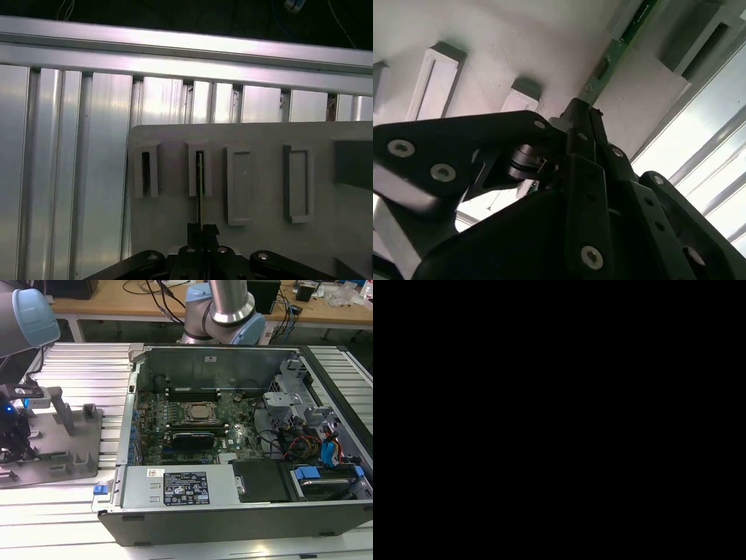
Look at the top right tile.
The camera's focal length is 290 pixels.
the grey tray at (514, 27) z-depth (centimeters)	15.2
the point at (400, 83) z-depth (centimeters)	17.1
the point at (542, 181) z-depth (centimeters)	11.4
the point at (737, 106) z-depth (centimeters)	17.8
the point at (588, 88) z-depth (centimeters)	16.4
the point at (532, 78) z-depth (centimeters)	16.6
